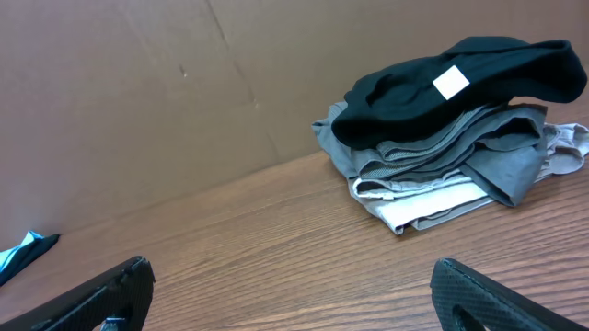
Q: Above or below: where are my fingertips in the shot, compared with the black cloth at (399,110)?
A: below
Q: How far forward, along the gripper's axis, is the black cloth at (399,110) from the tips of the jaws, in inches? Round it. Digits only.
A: 10
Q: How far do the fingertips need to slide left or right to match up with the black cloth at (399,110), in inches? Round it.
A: right: 5
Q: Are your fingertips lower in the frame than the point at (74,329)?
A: no
